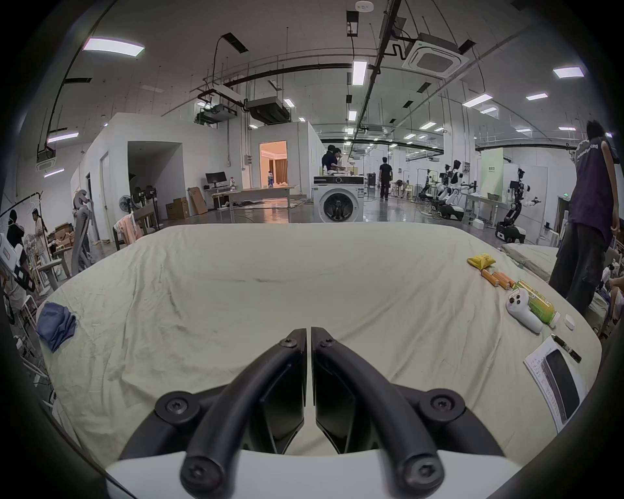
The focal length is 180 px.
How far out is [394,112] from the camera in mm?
6359

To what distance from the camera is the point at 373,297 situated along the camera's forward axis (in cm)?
37.7

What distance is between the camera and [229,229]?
0.92 meters

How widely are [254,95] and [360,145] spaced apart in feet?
15.35

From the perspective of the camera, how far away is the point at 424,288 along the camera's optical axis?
1.271ft

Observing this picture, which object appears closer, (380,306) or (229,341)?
(229,341)

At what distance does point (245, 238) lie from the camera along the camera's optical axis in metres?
0.75

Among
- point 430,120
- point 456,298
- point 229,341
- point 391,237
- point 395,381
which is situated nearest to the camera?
point 395,381

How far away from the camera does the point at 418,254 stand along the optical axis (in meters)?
0.57

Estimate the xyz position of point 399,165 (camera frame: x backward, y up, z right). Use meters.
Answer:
(-6.693, 3.558, 3.655)

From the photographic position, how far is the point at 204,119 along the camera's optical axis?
453.5cm

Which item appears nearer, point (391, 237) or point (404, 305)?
point (404, 305)

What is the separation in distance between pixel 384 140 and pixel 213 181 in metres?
6.83

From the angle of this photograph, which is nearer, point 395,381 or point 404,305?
point 395,381

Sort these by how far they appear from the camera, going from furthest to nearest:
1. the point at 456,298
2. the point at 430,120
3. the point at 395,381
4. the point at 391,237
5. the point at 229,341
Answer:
the point at 430,120 > the point at 391,237 > the point at 456,298 > the point at 229,341 > the point at 395,381

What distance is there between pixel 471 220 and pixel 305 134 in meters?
6.09

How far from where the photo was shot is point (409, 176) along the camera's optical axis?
6.70 metres

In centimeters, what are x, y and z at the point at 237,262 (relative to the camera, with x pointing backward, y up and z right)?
(-54.3, -3.9, -23.2)

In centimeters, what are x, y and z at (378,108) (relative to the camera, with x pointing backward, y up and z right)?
(-642.0, 643.6, 298.9)

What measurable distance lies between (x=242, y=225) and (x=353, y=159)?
7.30 metres

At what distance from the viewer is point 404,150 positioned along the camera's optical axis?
21.208ft

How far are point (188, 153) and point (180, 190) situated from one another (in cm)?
117.5

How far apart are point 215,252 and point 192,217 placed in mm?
5197
